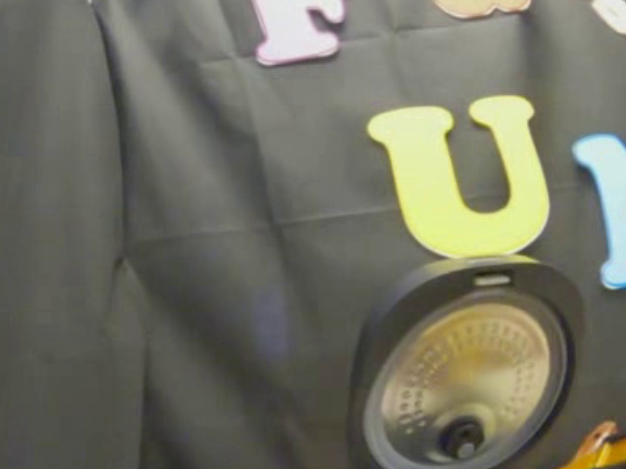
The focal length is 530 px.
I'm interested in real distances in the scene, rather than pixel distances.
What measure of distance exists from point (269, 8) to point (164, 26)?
10.72 inches

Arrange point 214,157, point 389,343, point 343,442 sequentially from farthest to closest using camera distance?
point 214,157, point 343,442, point 389,343

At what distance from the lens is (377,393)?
17.59 inches

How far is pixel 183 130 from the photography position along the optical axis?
1.09 m

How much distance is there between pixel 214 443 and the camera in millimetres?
937

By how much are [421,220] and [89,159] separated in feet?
2.27

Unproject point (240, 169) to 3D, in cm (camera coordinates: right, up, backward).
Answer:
(-14.5, 15.0, -105.4)

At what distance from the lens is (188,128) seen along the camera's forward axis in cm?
109.1

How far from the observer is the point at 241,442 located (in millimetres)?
937

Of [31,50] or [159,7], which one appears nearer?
[31,50]

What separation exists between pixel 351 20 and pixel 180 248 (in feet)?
2.33

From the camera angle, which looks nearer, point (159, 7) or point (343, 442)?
point (343, 442)

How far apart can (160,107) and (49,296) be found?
1.853 ft

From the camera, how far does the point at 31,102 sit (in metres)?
0.88

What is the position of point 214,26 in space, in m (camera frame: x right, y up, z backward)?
(-0.183, 0.560, -1.147)

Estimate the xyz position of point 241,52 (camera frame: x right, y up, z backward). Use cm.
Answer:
(-12.4, 46.4, -112.1)

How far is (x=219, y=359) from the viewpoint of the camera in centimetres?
96.9

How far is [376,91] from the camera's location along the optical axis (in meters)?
1.06

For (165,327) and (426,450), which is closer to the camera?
(426,450)

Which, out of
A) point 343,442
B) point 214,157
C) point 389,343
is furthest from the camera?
point 214,157

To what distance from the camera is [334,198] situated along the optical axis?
3.338 ft

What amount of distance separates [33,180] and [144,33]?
23.18 inches

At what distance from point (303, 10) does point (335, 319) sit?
769 mm
